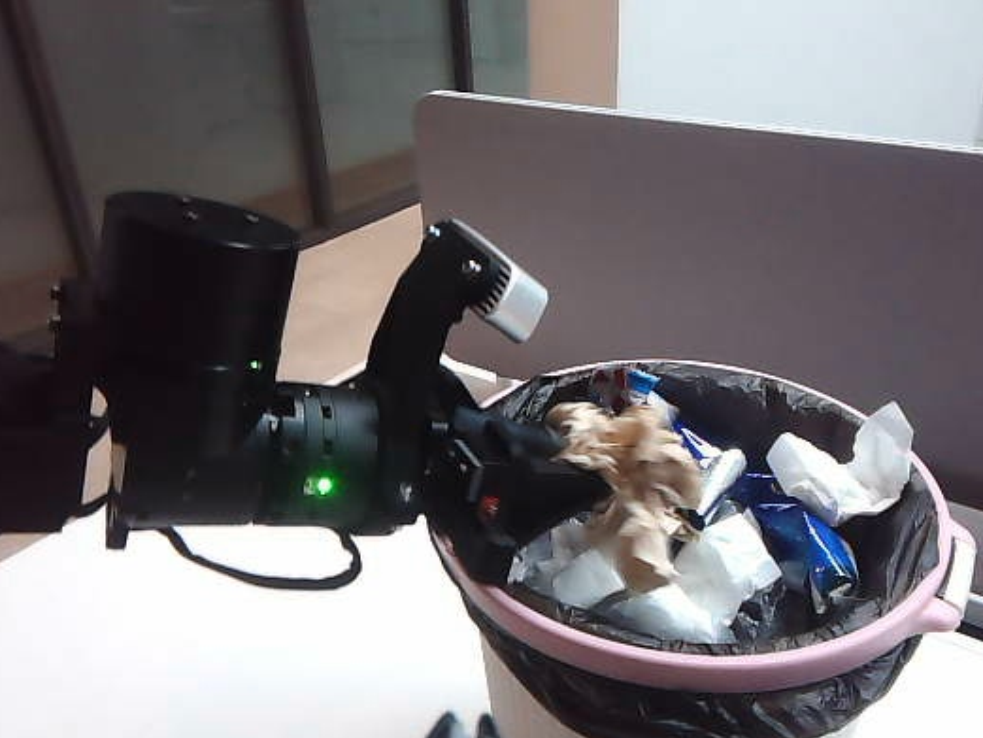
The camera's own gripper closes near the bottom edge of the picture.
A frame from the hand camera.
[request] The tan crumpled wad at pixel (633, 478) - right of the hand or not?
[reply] Yes
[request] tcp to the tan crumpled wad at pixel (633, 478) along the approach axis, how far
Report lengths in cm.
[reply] 26.9 cm in the pointing direction.
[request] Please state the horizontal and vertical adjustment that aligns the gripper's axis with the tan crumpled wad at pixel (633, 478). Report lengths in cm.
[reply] It's 4.8 cm to the right and 17.2 cm down.
